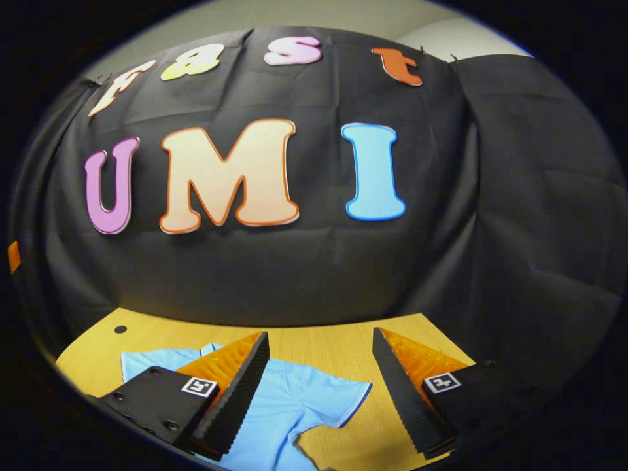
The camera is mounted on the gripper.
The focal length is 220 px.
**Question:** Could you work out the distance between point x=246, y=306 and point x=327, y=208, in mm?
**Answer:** approximately 364 mm

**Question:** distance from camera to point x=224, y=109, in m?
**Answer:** approximately 0.427 m

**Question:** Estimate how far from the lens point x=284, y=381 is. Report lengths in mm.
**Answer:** approximately 321 mm

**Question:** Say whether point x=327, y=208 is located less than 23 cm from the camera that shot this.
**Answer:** no

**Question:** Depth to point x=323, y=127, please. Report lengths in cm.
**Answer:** approximately 47.7 cm

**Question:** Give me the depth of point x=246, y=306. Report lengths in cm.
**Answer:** approximately 51.6 cm

